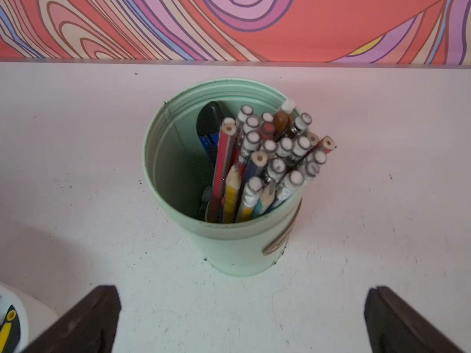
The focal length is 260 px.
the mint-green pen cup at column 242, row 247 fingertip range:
7 cm.
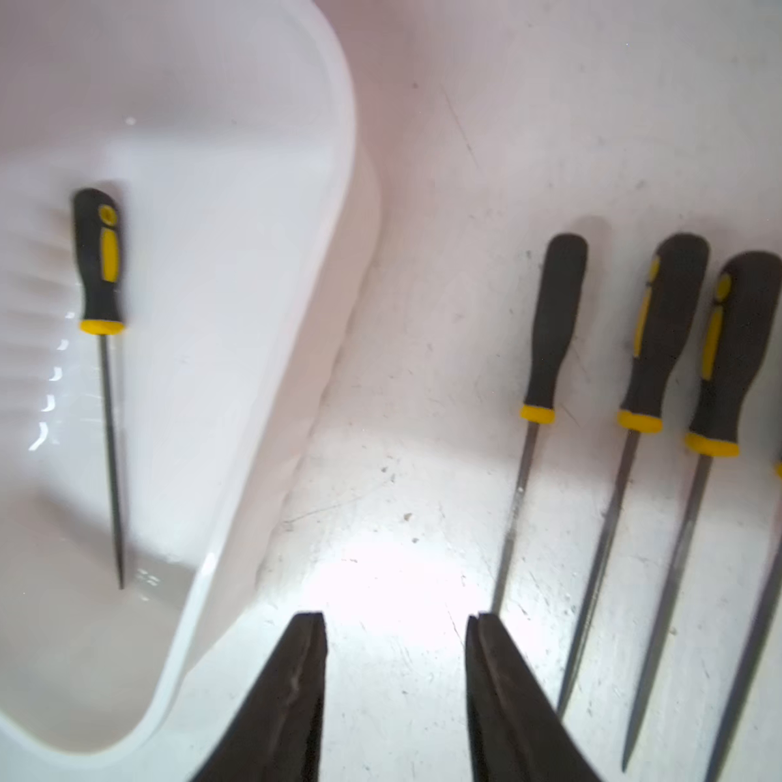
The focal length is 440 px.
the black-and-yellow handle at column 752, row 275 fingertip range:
14 cm.
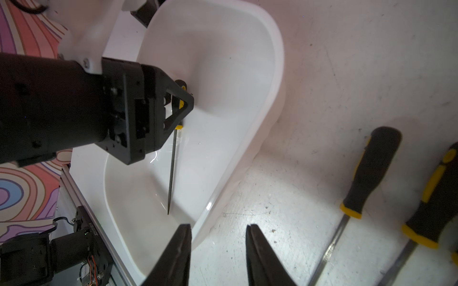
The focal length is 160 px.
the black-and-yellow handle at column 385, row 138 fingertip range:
12 cm.
